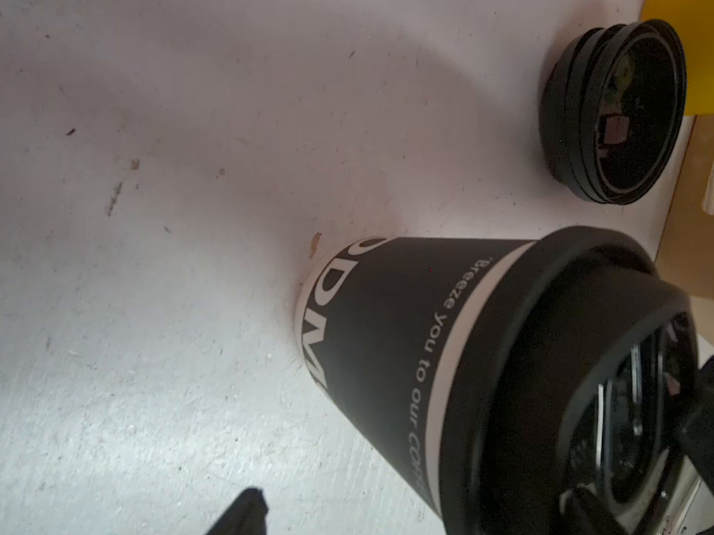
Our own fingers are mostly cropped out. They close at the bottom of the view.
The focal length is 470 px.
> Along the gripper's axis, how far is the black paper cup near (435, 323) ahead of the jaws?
About 3.2 centimetres
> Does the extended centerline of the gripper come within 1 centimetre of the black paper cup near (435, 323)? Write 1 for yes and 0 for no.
0
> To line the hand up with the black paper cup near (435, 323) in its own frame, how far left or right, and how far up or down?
0.6 centimetres to the right, then 2.2 centimetres up
